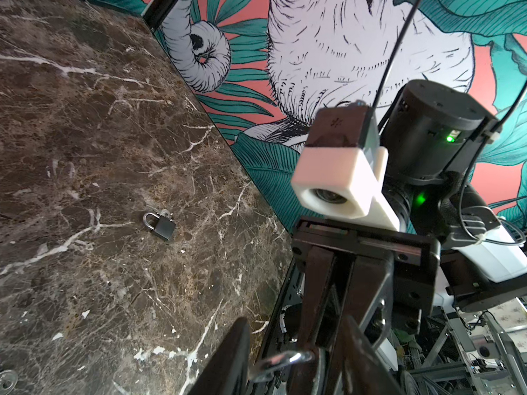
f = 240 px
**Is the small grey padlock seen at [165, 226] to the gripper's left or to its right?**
Left.

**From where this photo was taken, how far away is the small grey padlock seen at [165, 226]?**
0.391 metres.

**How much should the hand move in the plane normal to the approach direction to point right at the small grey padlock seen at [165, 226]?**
0.203 metres left and 0.133 metres down.

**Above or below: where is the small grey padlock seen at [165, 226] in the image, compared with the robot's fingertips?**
Above.

